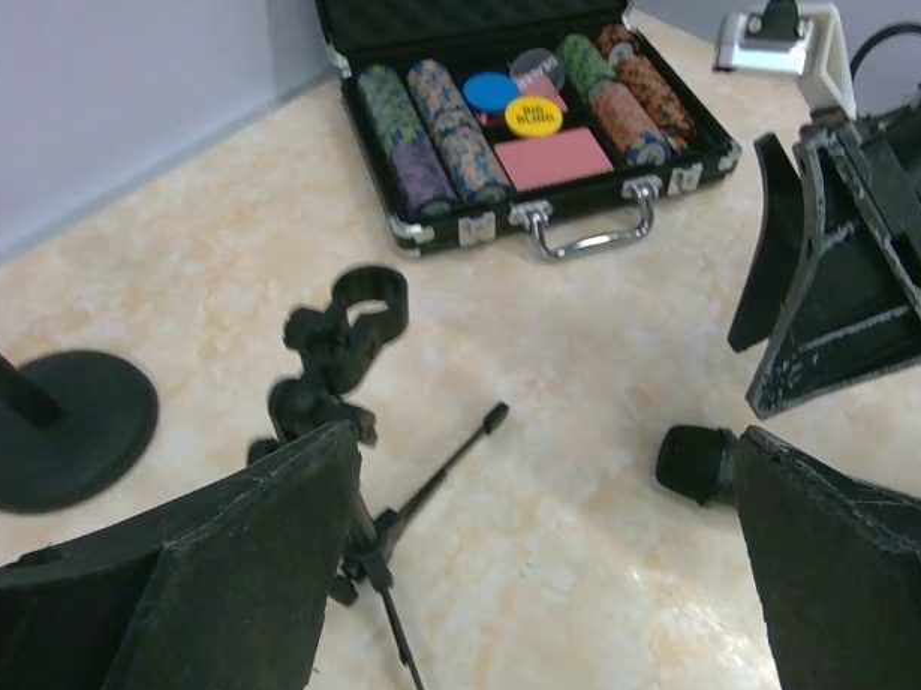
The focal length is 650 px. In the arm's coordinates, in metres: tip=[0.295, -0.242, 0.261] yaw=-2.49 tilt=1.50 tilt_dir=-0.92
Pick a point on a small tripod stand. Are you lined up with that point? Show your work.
Small tripod stand: pixel (336, 345)
Going straight down, the gripper lands at: (522, 663)
Error right in the image: about -0.070 m
Error up in the image: about 0.066 m
Image right, in the arm's axes = (cos(yaw), sin(yaw)) = (cos(-2.49), sin(-2.49)) = (-0.795, -0.606)
Image up, in the arm's axes = (-sin(yaw), cos(yaw)) = (0.606, -0.795)
Move = error right * image right + error up * image up = -0.070 * (-0.795, -0.606) + 0.066 * (0.606, -0.795) = (0.096, -0.010) m
New position = tip + move = (0.295, -0.242) + (0.096, -0.010) = (0.391, -0.252) m
Length of the move = sqrt(0.096^2 + (-0.010)^2) = 0.097 m
Lined up (within 0.02 m)? 0.097 >= 0.02, so no
